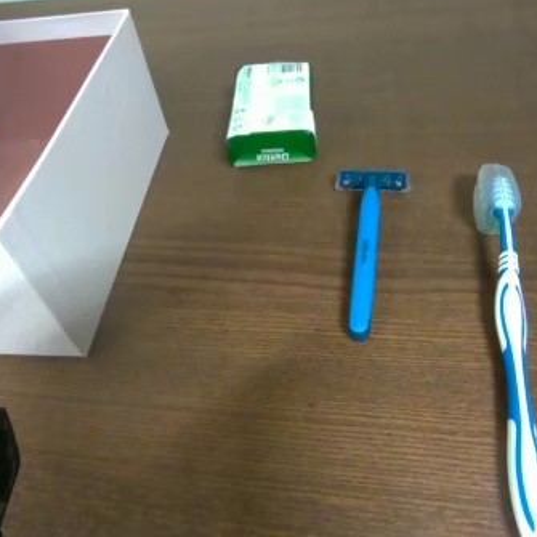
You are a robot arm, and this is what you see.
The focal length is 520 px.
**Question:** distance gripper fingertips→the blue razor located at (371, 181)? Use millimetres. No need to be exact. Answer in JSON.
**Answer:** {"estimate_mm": 237}

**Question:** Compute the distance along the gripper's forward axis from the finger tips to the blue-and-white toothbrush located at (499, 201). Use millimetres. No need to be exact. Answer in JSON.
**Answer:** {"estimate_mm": 182}

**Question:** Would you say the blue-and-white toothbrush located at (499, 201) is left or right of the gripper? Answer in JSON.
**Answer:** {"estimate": "right"}

